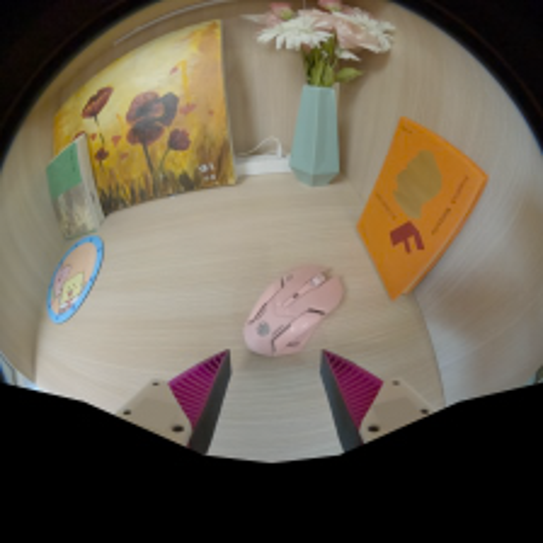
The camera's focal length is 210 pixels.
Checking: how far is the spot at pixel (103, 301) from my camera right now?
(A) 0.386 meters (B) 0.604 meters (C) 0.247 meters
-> C
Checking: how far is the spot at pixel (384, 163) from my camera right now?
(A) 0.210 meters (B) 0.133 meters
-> A
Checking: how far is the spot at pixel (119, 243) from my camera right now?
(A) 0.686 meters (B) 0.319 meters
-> B
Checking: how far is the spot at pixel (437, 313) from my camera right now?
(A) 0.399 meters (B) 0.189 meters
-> B
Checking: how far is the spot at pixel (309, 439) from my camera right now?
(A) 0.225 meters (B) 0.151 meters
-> B
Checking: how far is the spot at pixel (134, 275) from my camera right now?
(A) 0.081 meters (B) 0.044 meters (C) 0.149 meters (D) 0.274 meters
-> D
